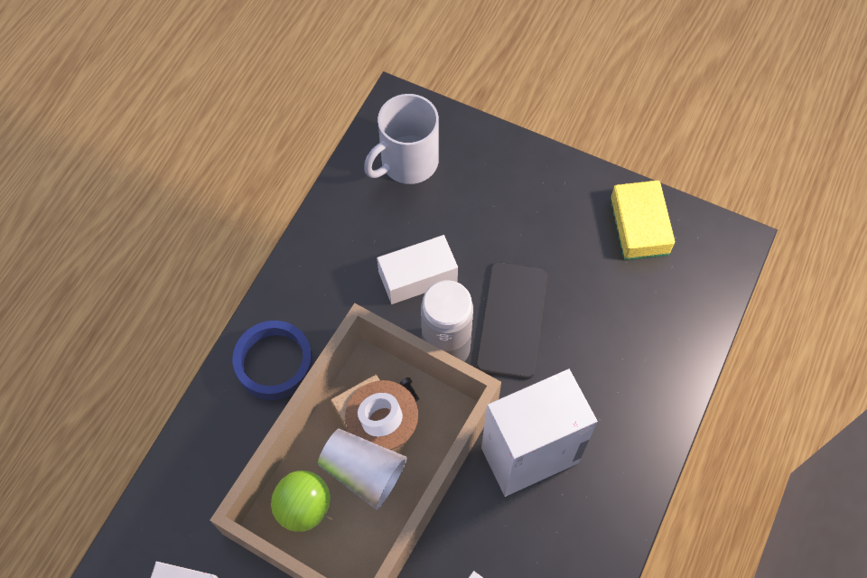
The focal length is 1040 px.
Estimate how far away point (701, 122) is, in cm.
242.2
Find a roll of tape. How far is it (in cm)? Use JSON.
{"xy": [259, 334], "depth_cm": 130.0}
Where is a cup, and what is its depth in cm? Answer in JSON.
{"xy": [362, 466], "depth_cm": 116.0}
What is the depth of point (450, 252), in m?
1.313
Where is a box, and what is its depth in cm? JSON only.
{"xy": [536, 432], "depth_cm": 108.9}
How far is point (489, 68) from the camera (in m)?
2.489
